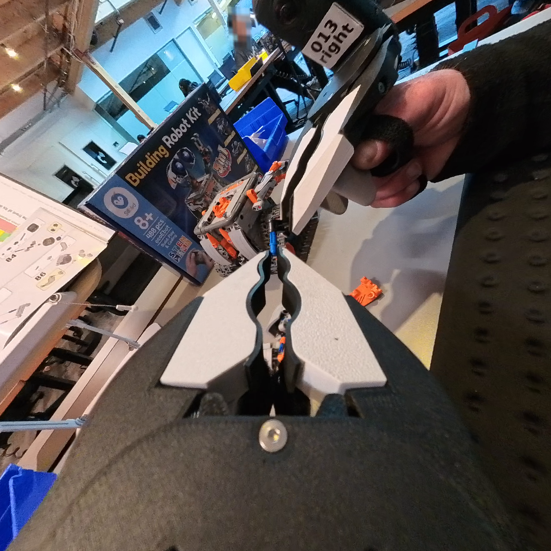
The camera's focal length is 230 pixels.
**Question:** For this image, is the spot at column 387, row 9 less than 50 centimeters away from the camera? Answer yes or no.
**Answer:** No.

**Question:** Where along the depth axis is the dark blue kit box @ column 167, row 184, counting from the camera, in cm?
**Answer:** 40.2

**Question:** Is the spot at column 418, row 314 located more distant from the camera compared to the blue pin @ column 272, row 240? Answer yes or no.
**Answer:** Yes.

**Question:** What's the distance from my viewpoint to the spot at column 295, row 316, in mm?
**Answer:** 92

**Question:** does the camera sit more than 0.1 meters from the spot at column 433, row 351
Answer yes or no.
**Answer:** Yes.

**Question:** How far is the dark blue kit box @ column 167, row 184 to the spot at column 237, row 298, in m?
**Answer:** 0.392

